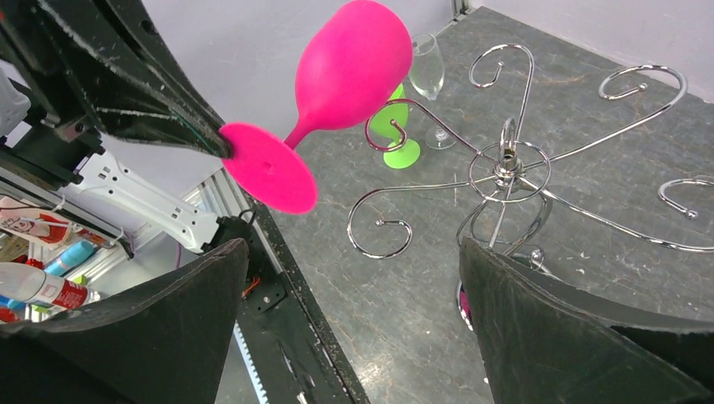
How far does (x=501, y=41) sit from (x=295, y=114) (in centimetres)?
50.3

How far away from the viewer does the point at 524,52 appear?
2.500 feet

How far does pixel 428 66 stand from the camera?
0.565 m

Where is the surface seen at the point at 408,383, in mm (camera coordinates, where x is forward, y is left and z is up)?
(509, -75, -253)

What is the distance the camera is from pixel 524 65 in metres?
0.744

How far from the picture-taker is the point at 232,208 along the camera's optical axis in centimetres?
81.2

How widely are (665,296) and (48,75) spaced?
0.648 m

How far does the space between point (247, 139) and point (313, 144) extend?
62.4cm

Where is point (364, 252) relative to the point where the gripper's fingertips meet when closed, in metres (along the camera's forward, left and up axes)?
(0.469, -0.018, -0.067)

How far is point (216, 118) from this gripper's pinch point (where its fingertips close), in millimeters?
133

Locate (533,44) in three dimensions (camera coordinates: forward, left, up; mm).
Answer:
(766, -378, 338)

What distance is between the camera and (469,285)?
13.7 centimetres

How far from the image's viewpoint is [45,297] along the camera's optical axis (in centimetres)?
69.8

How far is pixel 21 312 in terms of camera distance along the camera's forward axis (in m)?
0.843

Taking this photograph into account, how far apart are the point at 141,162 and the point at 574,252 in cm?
84.2

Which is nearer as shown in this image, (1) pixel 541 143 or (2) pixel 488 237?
(2) pixel 488 237

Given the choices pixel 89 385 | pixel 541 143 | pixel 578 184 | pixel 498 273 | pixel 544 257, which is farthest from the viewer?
pixel 541 143

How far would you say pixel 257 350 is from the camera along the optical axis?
60.9 cm

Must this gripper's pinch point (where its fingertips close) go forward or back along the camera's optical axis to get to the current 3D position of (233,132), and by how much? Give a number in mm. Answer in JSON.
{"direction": "forward", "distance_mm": 68}

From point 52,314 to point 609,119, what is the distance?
3.862ft

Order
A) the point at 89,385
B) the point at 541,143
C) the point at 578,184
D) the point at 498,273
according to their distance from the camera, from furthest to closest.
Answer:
1. the point at 541,143
2. the point at 578,184
3. the point at 498,273
4. the point at 89,385

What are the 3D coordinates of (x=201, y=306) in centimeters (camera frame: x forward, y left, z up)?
(10.6, 4.5, -3.0)

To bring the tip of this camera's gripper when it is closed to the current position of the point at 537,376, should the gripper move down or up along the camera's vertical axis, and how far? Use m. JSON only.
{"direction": "down", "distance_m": 0.024}

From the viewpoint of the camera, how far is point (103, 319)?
70mm

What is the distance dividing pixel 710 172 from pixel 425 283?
43.9 centimetres

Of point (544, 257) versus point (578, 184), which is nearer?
point (544, 257)

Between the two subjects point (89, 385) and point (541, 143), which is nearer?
point (89, 385)
